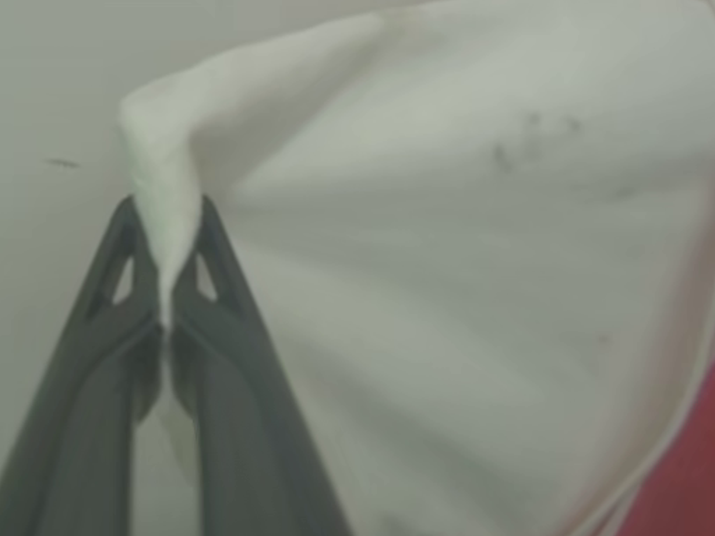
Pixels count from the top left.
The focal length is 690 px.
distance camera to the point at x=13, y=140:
255 mm
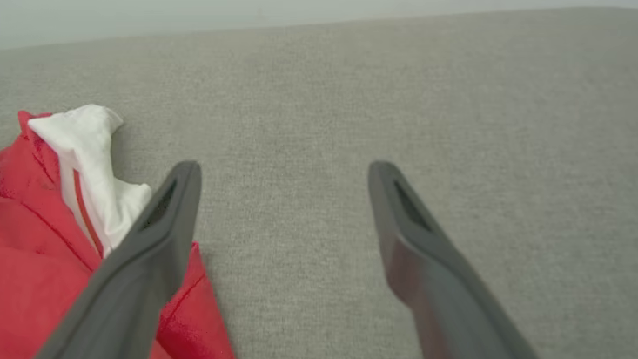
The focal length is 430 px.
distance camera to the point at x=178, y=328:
199 mm
